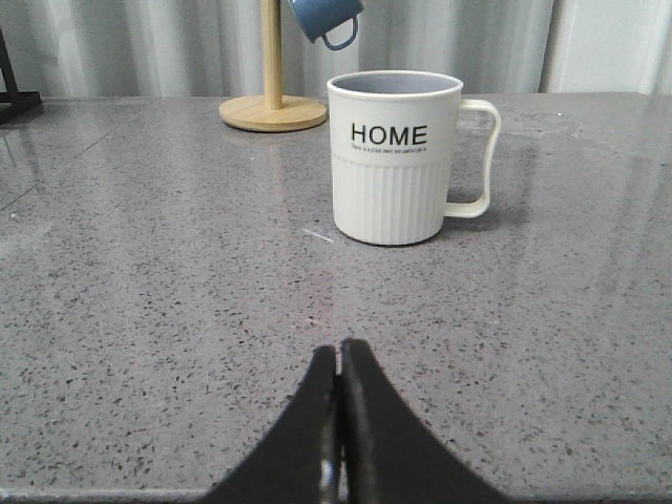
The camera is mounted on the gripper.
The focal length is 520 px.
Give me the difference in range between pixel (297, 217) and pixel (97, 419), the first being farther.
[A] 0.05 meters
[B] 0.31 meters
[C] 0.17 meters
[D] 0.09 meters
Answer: [C]
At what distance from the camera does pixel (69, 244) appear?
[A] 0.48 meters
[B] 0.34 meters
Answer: [B]
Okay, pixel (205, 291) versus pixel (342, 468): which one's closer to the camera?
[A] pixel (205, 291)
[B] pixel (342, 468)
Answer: [B]
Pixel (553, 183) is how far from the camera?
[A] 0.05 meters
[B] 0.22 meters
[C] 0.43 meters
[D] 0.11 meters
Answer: [C]
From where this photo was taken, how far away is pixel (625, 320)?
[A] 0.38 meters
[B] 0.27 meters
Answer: [B]
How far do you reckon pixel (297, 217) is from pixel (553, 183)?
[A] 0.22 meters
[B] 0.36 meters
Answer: [A]
